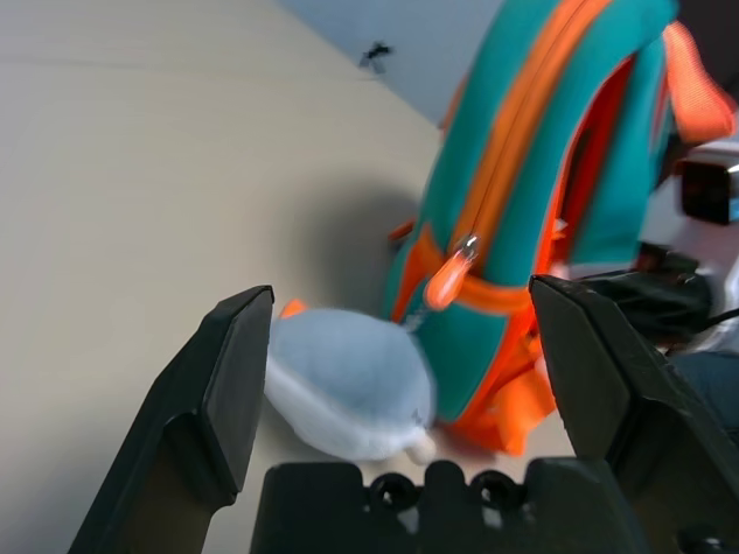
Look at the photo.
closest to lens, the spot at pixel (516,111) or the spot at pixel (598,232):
the spot at pixel (516,111)
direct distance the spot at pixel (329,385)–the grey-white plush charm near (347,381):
0.9 centimetres
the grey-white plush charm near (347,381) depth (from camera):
21.2 centimetres
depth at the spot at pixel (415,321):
24.6 centimetres
